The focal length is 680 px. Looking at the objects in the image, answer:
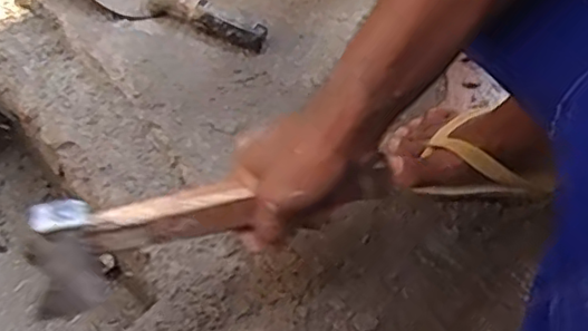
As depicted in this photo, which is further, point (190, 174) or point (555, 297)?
point (190, 174)

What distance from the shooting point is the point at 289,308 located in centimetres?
61.2

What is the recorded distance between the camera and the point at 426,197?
0.68 m

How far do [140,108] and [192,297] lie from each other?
21.5 centimetres

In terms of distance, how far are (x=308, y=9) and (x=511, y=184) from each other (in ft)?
1.10

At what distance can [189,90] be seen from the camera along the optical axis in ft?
2.42

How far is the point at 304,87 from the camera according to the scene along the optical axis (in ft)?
2.49

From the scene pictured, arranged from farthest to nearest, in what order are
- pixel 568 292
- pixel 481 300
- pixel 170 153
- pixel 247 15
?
pixel 247 15 > pixel 170 153 > pixel 481 300 > pixel 568 292

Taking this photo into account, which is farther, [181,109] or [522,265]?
[181,109]

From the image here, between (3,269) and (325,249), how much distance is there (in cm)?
44.9

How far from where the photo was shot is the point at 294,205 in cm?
46.1

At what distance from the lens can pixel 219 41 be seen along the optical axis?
0.79m

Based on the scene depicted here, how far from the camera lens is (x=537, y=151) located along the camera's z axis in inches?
25.14

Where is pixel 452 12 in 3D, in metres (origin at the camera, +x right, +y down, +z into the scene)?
(0.098, -0.095, 0.422)

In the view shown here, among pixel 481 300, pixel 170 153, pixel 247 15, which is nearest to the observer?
pixel 481 300

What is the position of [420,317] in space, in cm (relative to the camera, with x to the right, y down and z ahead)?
(11.1, 13.3, 61.4)

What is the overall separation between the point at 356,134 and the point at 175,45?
39.1cm

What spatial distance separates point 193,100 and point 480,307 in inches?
14.02

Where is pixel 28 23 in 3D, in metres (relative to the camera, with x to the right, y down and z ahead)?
(-0.330, -0.176, 0.813)

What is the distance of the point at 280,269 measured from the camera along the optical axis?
641 millimetres

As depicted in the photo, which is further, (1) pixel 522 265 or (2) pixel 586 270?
(1) pixel 522 265

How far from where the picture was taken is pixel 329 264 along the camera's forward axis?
2.078ft

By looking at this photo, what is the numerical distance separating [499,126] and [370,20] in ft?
0.87
